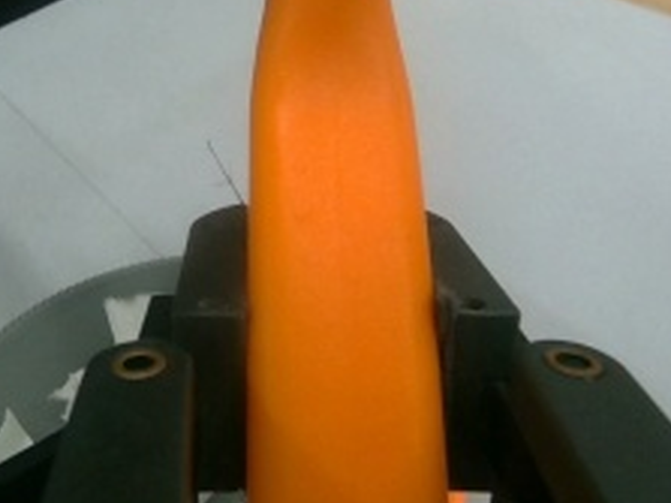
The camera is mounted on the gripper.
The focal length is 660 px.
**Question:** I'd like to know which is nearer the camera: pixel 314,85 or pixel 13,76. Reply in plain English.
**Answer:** Should be pixel 314,85.

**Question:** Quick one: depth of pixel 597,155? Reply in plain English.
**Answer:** About 30.7 cm from the camera.

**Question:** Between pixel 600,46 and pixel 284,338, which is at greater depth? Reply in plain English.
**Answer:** I'd go with pixel 600,46.

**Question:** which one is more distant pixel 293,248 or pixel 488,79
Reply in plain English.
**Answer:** Pixel 488,79 is further away.

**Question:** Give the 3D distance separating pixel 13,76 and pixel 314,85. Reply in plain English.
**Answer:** They're about 33.4 cm apart.

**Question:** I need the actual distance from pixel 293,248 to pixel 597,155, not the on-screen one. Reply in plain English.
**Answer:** The distance is about 26.0 cm.

